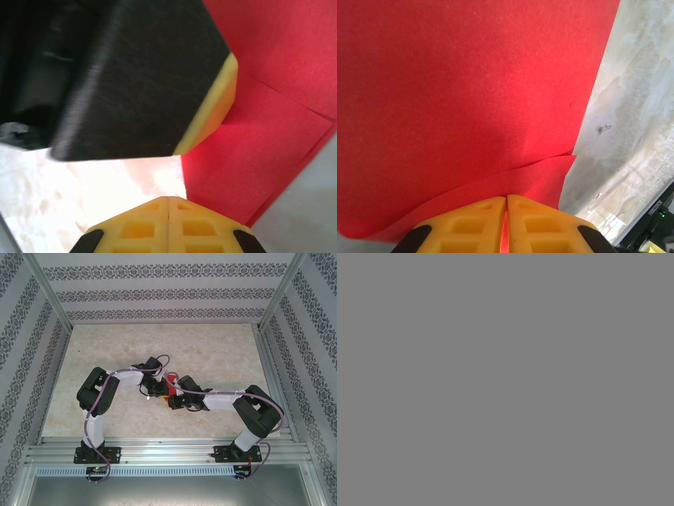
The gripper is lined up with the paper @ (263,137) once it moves 4.0 centimetres right and 3.1 centimetres up.
